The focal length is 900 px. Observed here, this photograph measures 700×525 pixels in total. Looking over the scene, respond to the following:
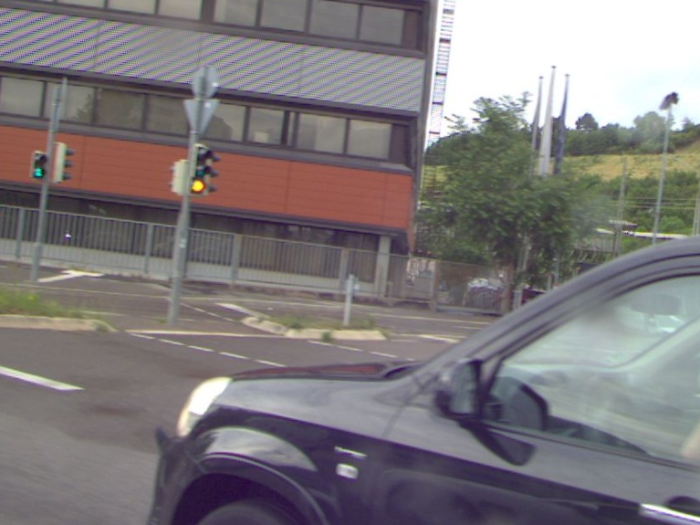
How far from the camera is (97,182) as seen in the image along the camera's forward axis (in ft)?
106

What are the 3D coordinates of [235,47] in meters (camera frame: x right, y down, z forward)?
(-3.92, -7.28, 32.04)

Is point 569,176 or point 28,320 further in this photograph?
point 569,176

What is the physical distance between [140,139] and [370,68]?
8378mm

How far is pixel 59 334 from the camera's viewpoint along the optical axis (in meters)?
13.2

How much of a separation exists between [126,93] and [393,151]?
974 cm

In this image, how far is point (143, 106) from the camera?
32.9 metres

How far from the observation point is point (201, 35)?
32154 millimetres

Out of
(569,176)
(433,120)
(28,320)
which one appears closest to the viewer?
(28,320)

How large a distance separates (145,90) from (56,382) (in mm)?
25161

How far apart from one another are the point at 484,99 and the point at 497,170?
331 cm

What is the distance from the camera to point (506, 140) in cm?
3055

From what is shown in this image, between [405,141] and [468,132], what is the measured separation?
2.80 m

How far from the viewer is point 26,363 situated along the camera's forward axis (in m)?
9.77

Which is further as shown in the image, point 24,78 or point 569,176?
point 24,78

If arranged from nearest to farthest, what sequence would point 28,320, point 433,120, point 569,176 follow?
1. point 28,320
2. point 569,176
3. point 433,120

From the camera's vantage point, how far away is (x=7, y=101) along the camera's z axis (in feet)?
109

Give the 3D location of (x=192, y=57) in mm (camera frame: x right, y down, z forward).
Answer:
(-5448, -6933, 32167)

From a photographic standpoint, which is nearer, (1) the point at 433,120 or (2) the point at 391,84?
(2) the point at 391,84

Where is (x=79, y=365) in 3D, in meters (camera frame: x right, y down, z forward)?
(-2.92, 1.07, 10.14)

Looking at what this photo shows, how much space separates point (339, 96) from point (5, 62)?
38.3ft

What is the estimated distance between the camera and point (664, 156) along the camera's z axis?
36.1m

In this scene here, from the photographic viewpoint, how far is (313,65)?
31836 mm
